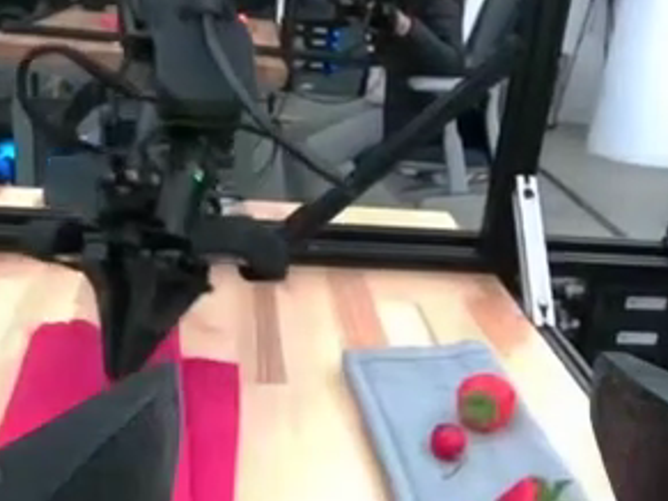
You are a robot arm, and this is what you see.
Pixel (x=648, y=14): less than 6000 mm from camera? Yes.
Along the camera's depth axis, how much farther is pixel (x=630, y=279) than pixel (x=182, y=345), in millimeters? 219
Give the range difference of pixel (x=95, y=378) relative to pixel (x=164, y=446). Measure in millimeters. 407
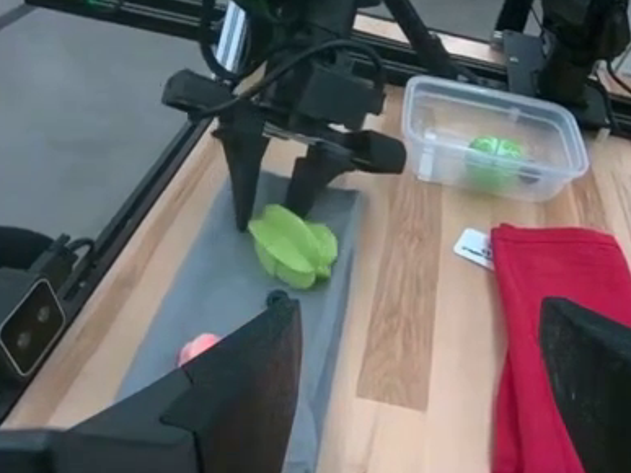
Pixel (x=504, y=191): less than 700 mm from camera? Yes.
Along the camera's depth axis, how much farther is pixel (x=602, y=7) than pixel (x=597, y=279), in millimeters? 86
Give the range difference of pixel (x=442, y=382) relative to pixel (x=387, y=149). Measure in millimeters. -66
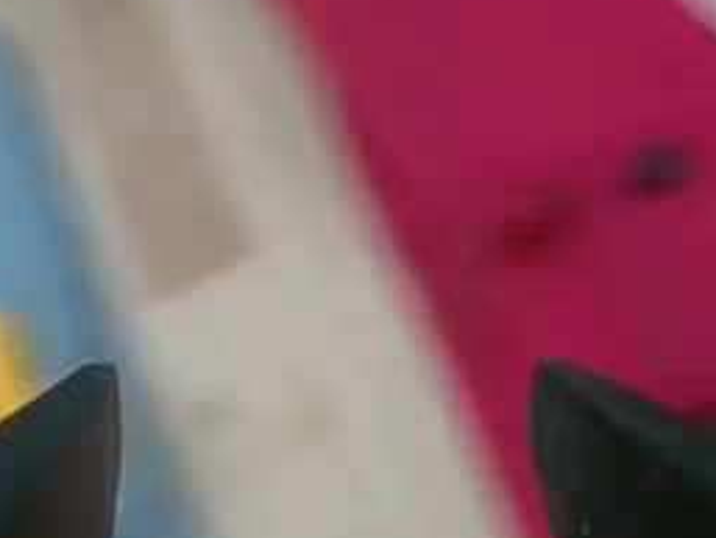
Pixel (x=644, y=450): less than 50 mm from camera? No.
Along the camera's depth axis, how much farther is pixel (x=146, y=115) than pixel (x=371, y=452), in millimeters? 80
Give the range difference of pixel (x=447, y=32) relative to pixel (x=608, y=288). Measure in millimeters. 53
